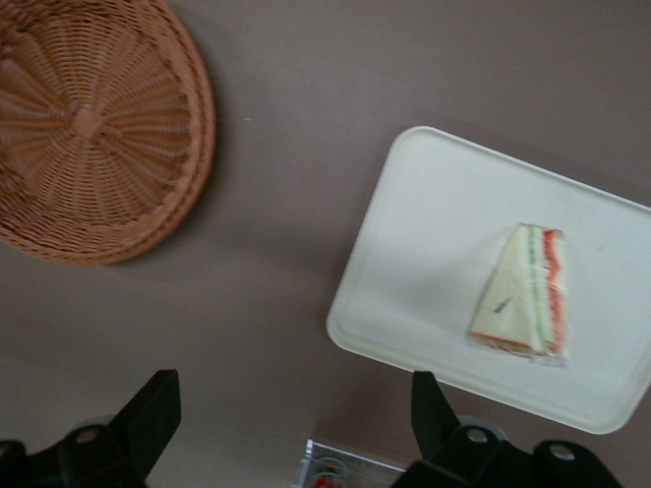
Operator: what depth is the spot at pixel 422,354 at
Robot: ~18.5 in.
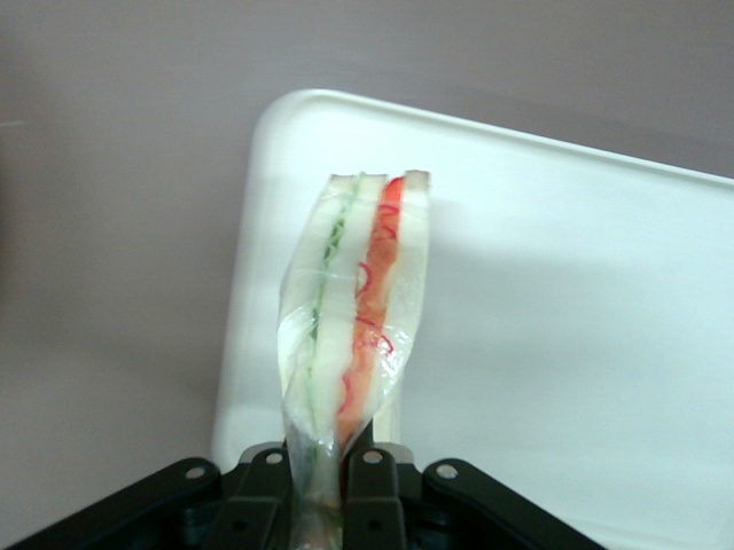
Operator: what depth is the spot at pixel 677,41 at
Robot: ~9.9 in.
